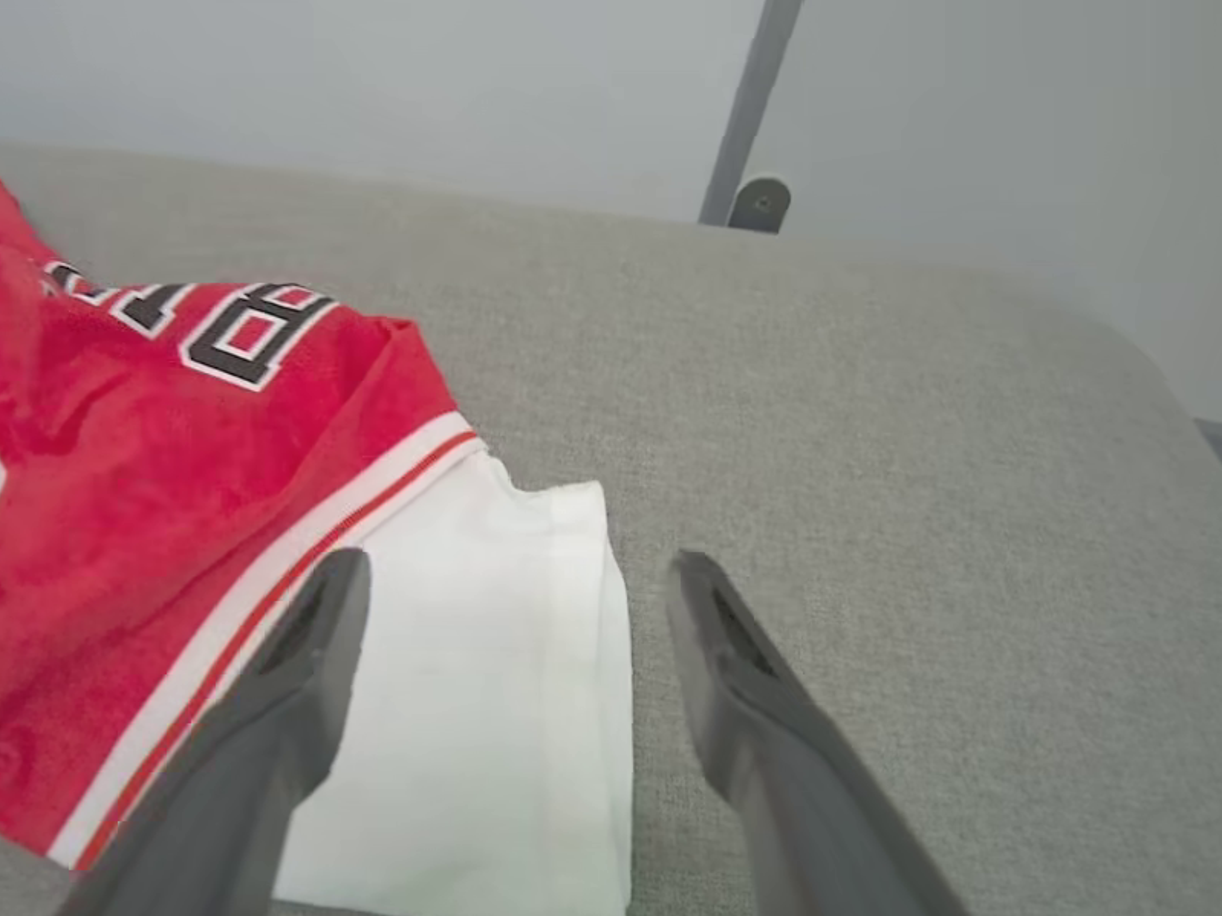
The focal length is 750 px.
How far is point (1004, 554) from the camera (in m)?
0.267
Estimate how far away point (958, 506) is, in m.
0.278
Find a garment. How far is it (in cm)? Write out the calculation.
Position in the image: (23, 470)
Opposite edges: (9, 836), (197, 285)
Span in pixels = sqrt((197 - 9)^2 + (836 - 285)^2) = 582 px
Physical span ≈ 16.2 cm
Depth = focal length * physical span / span in pixels = 750 * 16.2 / 582 = 20.9 cm
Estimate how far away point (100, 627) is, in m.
0.190
